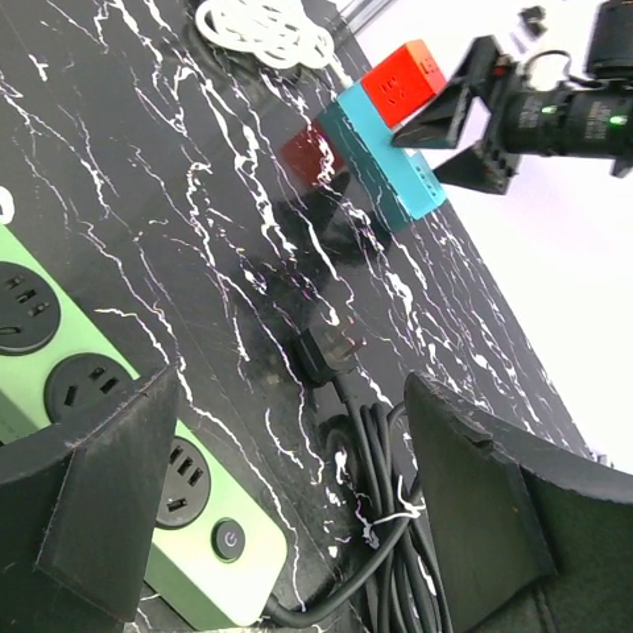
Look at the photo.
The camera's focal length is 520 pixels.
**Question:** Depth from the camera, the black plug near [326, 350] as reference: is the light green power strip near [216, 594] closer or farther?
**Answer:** Closer

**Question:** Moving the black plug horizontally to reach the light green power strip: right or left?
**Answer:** Left

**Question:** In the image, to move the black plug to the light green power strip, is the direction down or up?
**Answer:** Down

